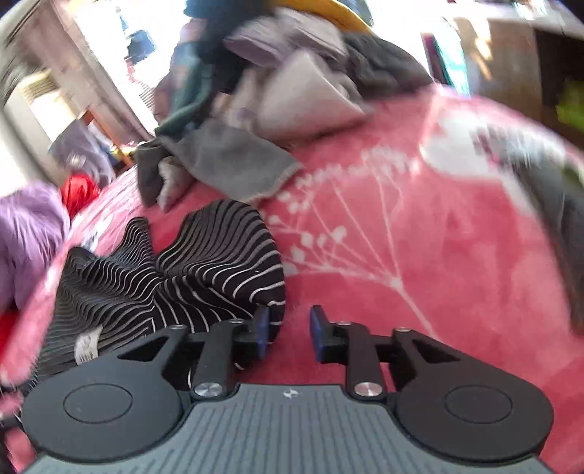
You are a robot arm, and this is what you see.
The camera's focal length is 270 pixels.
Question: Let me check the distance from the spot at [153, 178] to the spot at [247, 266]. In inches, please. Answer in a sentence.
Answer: The actual distance between the spot at [153, 178] and the spot at [247, 266] is close to 14.0 in.

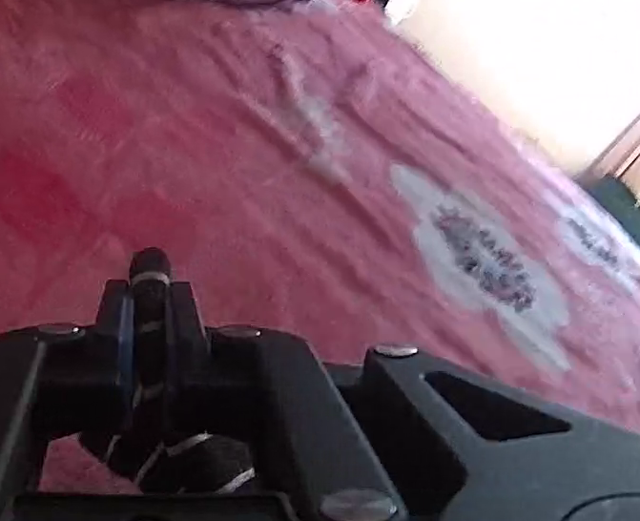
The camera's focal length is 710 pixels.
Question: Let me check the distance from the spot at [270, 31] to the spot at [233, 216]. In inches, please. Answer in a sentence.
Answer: The actual distance between the spot at [270, 31] and the spot at [233, 216] is close to 12.4 in.

